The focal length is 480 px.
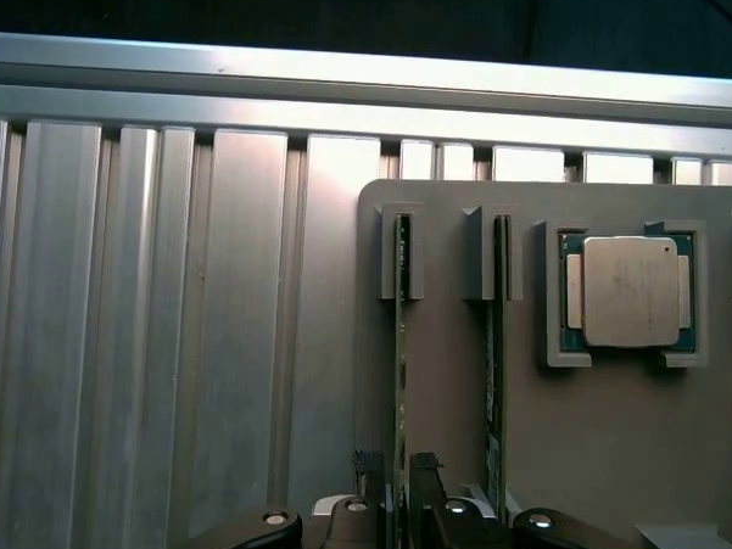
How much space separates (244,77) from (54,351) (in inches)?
5.53

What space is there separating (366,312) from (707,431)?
149mm

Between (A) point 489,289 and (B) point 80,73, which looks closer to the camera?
(A) point 489,289

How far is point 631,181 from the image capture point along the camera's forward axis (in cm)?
20.6

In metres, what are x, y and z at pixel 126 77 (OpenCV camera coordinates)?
(-0.103, -0.085, 0.207)

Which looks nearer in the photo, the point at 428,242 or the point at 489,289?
the point at 489,289

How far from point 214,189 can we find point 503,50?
1.07 m

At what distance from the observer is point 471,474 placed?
19.0 centimetres

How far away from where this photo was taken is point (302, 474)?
7.73 inches

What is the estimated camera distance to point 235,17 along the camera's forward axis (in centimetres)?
107.7

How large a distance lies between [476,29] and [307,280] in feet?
3.56

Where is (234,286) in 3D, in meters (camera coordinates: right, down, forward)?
(-0.055, 0.005, 0.202)

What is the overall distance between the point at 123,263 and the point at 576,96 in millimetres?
208

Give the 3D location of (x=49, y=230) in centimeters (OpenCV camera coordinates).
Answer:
(-13.3, -1.8, 20.2)

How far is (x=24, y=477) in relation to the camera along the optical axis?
196mm

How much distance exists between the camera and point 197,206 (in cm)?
20.6

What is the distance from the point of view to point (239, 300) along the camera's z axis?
0.20 meters

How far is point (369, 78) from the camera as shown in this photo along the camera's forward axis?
0.21 meters

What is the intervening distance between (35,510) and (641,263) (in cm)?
26.2

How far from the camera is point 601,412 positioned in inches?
7.55

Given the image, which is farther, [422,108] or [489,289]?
[422,108]
